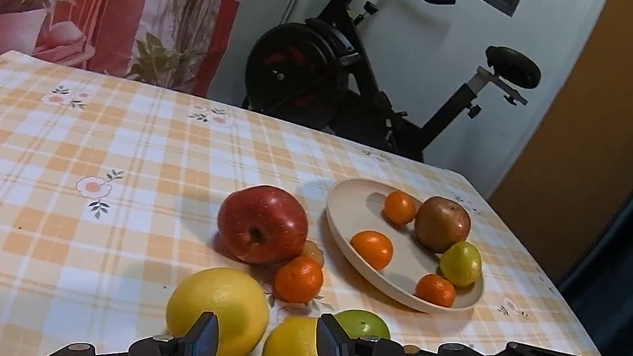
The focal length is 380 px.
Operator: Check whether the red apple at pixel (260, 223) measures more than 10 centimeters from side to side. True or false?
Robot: False.
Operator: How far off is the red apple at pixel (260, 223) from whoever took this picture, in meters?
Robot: About 0.270 meters.
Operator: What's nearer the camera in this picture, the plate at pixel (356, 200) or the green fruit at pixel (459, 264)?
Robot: The green fruit.
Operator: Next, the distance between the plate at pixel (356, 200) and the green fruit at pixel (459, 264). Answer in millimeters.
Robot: About 135 millimeters.
